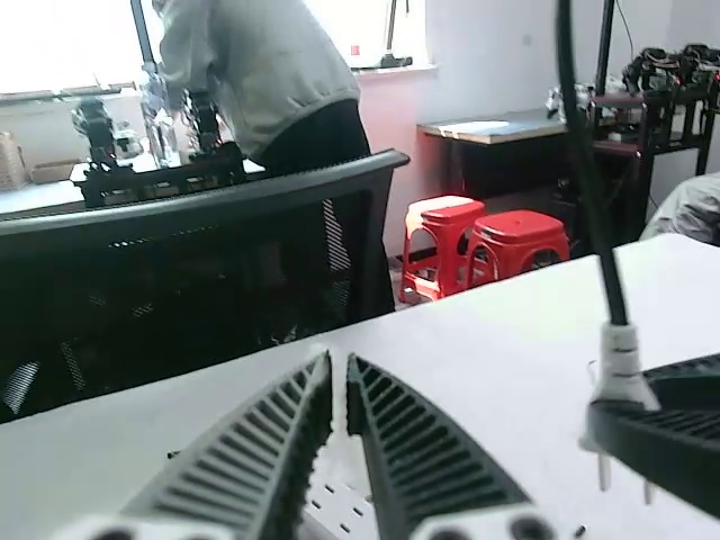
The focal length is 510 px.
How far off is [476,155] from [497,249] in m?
0.817

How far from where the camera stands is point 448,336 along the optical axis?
1.464ft

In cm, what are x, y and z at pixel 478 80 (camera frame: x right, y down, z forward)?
(60.5, -86.8, 241.9)

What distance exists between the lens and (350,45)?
218.6 centimetres

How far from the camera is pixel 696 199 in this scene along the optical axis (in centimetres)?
128.4

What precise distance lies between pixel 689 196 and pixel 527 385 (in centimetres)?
120.3

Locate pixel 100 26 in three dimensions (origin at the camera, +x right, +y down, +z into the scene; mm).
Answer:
(-841, -804, 1733)

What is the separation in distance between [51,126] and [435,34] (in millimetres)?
1574

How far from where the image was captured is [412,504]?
0.087 meters

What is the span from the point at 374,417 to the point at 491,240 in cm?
152.6

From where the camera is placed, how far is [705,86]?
167.6 centimetres

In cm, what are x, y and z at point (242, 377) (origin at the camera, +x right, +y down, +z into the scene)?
(-8.7, 9.1, 41.4)

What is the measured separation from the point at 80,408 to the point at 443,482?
38.1 cm

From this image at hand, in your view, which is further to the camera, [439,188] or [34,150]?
[439,188]

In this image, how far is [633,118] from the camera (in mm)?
1818

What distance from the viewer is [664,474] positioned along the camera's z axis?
0.118 m

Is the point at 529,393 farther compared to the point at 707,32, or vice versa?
the point at 707,32

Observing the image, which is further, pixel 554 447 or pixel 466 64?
pixel 466 64

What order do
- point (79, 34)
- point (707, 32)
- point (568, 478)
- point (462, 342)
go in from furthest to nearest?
point (707, 32)
point (79, 34)
point (462, 342)
point (568, 478)

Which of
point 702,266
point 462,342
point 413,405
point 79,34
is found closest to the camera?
point 413,405

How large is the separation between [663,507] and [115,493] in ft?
1.070

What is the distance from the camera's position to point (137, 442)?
358 millimetres

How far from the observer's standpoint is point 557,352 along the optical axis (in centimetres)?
41.8
